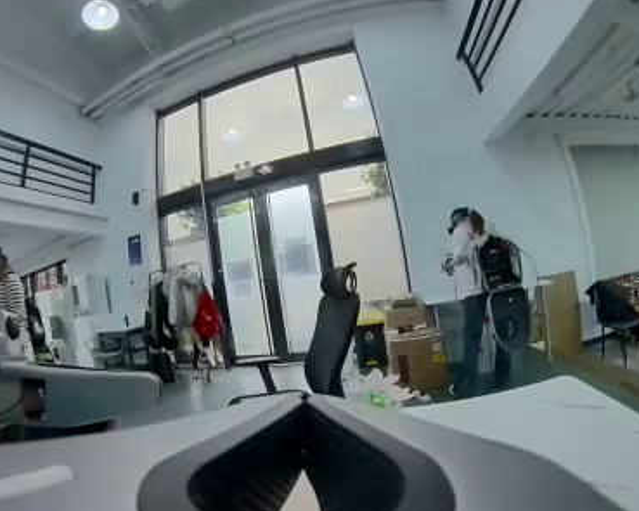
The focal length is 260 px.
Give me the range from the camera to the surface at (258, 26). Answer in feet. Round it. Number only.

10

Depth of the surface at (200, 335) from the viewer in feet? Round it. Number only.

9

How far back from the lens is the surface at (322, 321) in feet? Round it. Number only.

4

